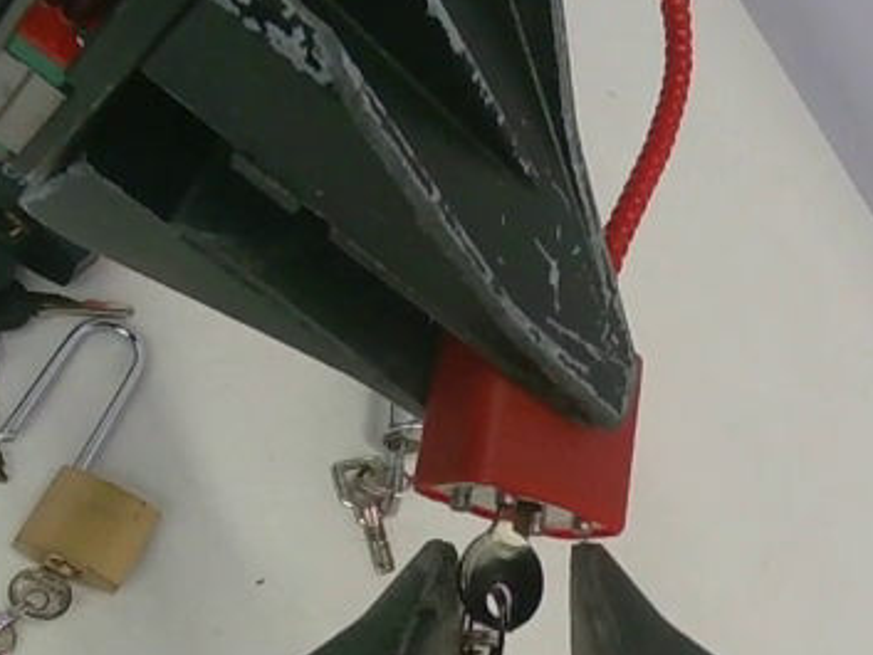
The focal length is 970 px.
### If the thin silver key near 364,490 and the rigid red lock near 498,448 were both pushed leftward across the camera's view, which of the thin silver key near 364,490 or the rigid red lock would be in the lead?
the thin silver key

### If a second camera were placed far out along the first camera's view direction, facing back at it, which object would it see as closer, the rigid red lock or the brass padlock?
the brass padlock

### To bring the camera into contact with one of the thin silver key near 364,490 or the rigid red lock, which needs more travel?
the thin silver key

### To push the brass padlock out of the shot without it ever being centred, should the camera turn right or left?
right

### To separate the thin silver key near 364,490 from the rigid red lock by inserting the gripper between them, on which side of the thin silver key near 364,490 does it enter in the image, right or left?
right

